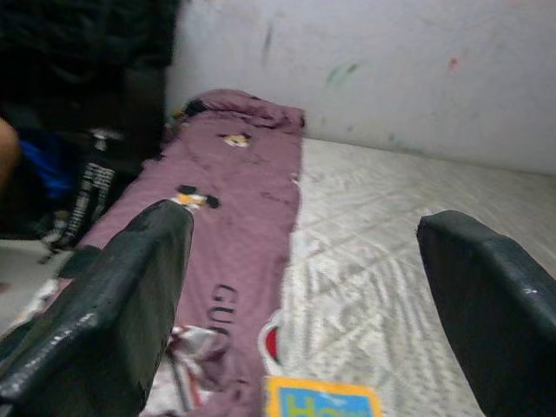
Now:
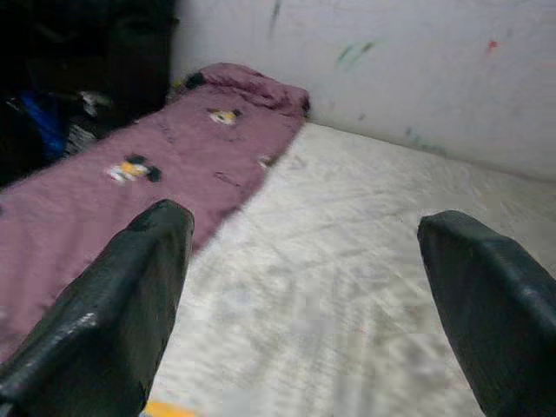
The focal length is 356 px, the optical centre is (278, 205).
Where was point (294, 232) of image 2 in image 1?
[348, 236]
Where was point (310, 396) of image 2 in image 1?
[431, 360]
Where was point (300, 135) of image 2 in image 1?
[304, 151]
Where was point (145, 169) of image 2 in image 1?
[202, 198]
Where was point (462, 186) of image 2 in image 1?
[448, 180]
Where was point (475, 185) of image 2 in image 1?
[456, 178]
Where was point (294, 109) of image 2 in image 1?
[294, 127]
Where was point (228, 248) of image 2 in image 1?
[306, 258]
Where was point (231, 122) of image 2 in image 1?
[245, 144]
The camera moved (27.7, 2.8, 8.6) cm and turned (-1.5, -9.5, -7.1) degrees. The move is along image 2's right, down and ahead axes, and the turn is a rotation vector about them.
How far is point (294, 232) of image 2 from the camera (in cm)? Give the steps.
Same point in image 1: (348, 236)
Lens distortion: small
With the camera's turn undone = (348, 236) rotated by (1.5, 9.5, 7.1) degrees = (407, 240)
Shift in x = 407 - 294 = 113 px
Pixels from centre = 407 - 278 = 129 px
Depth = (focal length * move right - pixels from centre * move ahead) / shift = (356 * 27.7 - 129 * 8.6) / 113 = (9861.2 - 1109.4) / 113 = 8751.8 / 113 = 77.4 cm
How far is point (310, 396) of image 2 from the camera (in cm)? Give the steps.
Same point in image 1: (431, 360)
Lens distortion: small
With the camera's turn undone = (431, 360) rotated by (1.5, 9.5, 7.1) degrees = (482, 385)
Shift in x = 482 - 310 = 172 px
Pixels from centre = 482 - 278 = 204 px
Depth = (focal length * move right - pixels from centre * move ahead) / shift = (356 * 27.7 - 204 * 8.6) / 172 = (9861.2 - 1754.4) / 172 = 8106.8 / 172 = 47.1 cm
